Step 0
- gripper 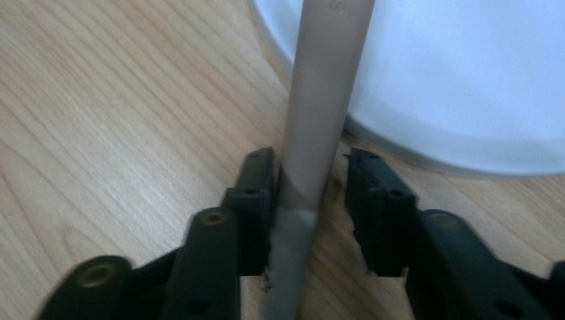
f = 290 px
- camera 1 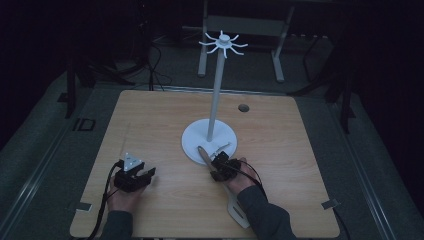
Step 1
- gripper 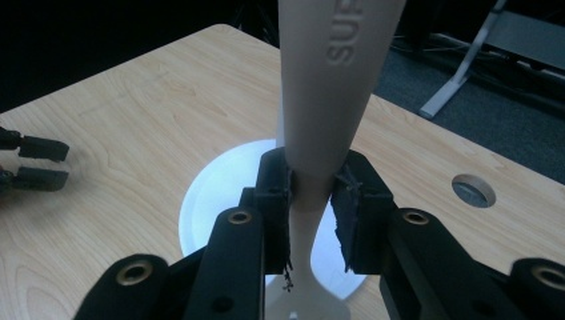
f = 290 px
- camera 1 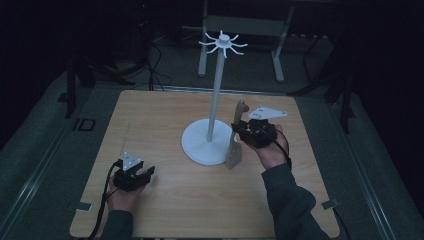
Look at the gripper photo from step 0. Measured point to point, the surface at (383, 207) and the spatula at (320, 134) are 0.024 meters apart.
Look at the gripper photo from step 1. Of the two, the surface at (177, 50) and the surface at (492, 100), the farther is the surface at (492, 100).
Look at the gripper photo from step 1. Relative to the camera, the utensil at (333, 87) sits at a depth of 0.063 meters.
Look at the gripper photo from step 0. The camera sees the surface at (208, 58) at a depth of 0.122 meters.
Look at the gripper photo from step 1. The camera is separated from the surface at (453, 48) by 1.689 meters.
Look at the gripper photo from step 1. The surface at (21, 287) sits 0.262 meters from the camera.
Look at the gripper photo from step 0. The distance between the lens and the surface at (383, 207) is 0.071 meters.
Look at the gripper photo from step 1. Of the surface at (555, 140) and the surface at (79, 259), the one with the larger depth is the surface at (555, 140).
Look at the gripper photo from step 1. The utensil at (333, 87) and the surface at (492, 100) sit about 1.737 meters from each other.
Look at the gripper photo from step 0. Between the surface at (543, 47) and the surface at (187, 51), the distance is 0.145 meters.
